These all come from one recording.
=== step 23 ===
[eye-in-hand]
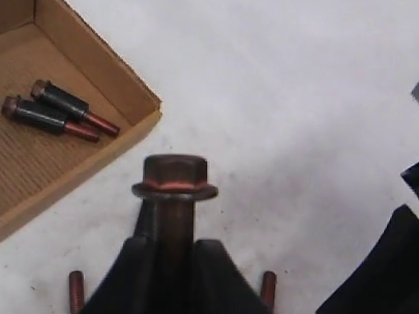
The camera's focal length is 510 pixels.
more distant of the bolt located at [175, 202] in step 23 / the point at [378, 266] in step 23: The point at [378, 266] in step 23.
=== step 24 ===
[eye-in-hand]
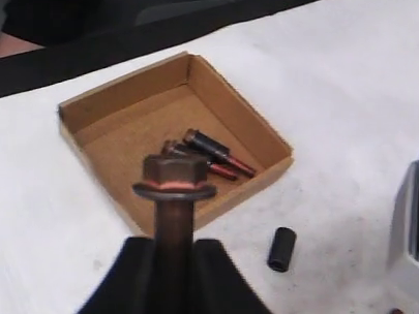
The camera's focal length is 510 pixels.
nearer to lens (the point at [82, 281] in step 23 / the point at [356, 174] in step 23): The point at [82, 281] in step 23.
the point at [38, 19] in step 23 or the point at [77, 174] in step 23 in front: The point at [77, 174] in step 23.
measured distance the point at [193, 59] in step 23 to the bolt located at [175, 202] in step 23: 39 cm.
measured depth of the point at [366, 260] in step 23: 27 cm.
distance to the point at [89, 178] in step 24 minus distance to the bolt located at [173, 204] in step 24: 34 cm.
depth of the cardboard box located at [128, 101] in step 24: 50 cm.
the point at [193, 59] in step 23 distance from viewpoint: 48 cm.
